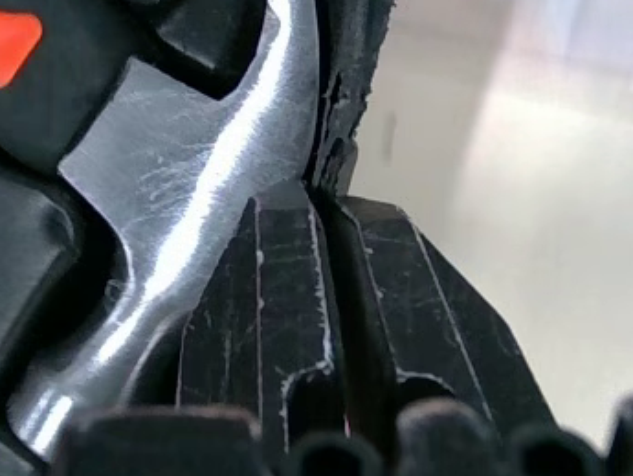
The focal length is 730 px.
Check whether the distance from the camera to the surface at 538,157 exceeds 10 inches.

No

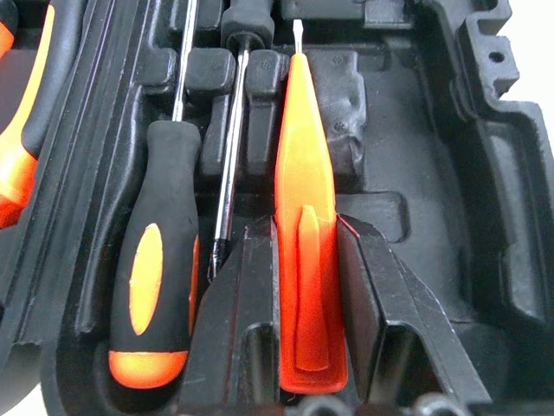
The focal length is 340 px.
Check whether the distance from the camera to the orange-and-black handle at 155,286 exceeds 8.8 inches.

No

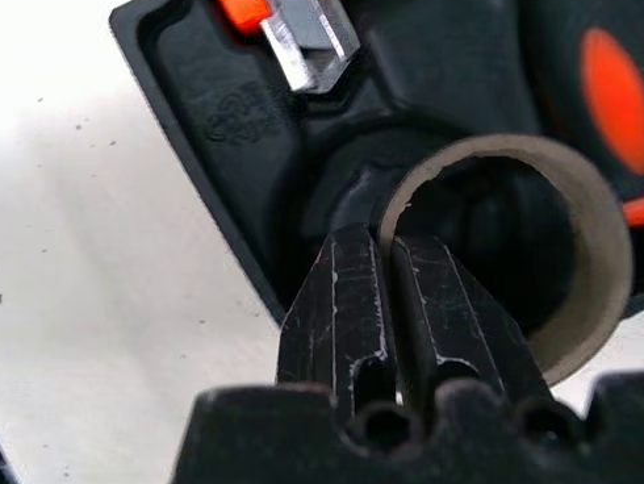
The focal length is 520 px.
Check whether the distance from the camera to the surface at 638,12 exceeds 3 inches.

Yes

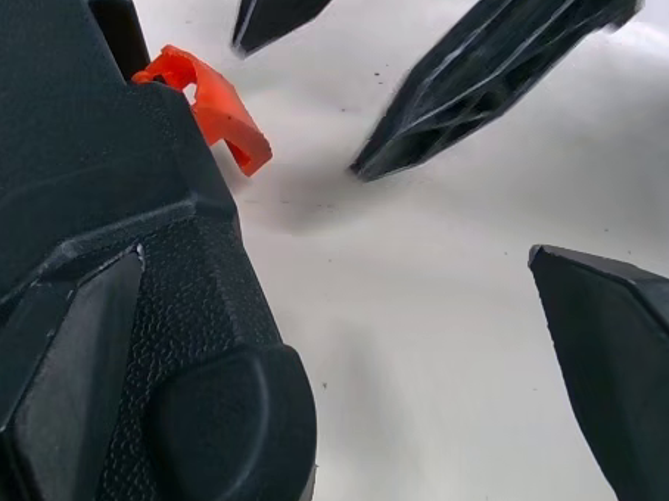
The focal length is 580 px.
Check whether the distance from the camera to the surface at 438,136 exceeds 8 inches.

No

